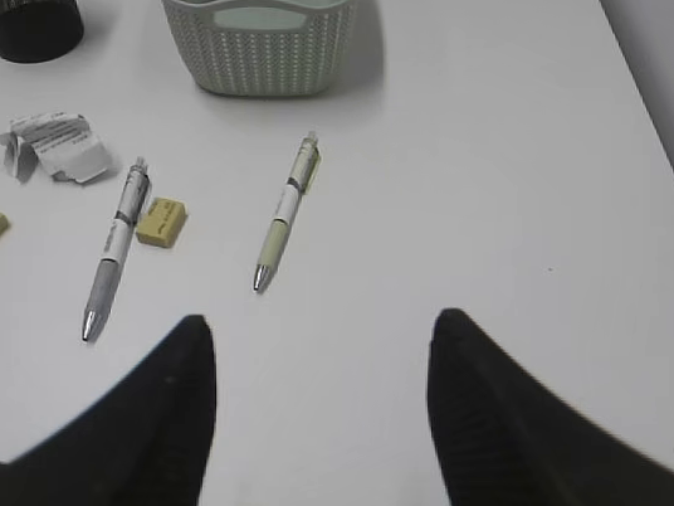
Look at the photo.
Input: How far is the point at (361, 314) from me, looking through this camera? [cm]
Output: 38.4 centimeters.
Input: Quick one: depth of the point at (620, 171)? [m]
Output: 0.465 meters.
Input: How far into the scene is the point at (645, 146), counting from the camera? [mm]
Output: 482 millimeters.
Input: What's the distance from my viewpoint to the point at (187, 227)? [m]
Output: 0.417 meters.
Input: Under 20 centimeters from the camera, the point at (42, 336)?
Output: Nope.
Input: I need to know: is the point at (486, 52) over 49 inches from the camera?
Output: Nope.
